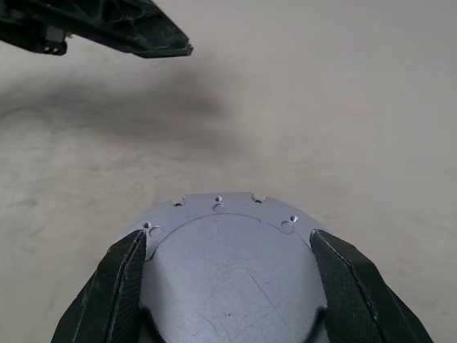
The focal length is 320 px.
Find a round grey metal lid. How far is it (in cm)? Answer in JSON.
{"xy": [232, 299], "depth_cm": 9.0}
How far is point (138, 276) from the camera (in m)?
0.092
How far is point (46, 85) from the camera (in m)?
0.243
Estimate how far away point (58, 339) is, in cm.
6.5
